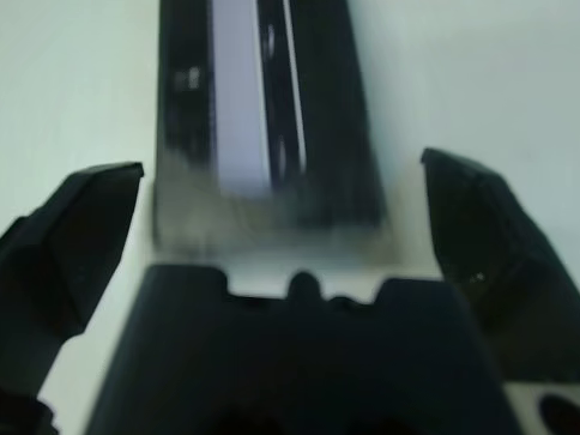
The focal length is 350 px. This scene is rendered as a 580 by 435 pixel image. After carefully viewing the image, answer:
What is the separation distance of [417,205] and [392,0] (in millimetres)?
70

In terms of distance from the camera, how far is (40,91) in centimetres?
11.3

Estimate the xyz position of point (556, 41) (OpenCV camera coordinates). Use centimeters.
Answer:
(8.5, -5.6, 11.3)

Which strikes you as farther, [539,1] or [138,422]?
[539,1]

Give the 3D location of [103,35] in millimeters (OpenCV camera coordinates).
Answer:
(-64, -62, 117)

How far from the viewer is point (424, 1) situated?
0.116 metres

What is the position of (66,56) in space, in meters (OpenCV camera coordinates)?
(-0.076, -0.054, 0.115)

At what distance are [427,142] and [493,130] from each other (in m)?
0.020

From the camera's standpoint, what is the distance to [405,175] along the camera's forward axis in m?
0.106

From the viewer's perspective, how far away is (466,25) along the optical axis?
0.375ft

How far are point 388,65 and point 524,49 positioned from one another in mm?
43

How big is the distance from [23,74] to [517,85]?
160mm

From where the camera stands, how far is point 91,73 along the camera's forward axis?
4.49 inches

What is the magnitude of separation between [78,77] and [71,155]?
0.090 feet

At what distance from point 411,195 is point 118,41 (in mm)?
109

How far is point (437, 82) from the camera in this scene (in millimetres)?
111

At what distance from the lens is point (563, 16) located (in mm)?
115

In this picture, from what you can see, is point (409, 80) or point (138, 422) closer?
point (138, 422)

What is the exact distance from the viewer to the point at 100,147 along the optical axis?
0.109 m

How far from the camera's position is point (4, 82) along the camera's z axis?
4.47 inches
